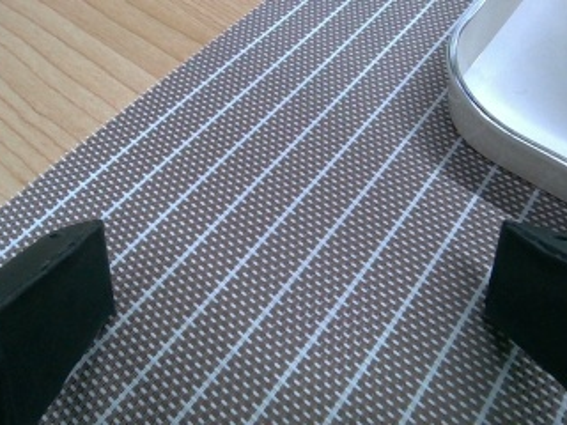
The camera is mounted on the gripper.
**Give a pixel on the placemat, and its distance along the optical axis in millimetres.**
(261, 204), 108 millimeters

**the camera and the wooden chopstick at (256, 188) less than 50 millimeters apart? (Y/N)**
Not in the image

